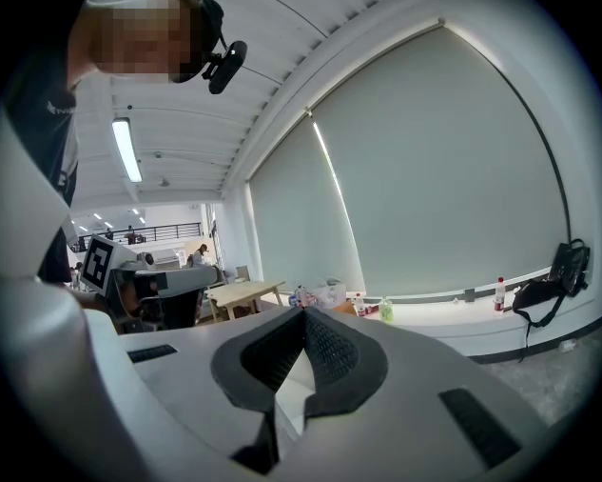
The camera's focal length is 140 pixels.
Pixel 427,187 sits 0.7 m from the camera.
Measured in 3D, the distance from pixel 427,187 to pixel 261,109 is 2.1 m.
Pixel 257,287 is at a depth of 1.7 m.
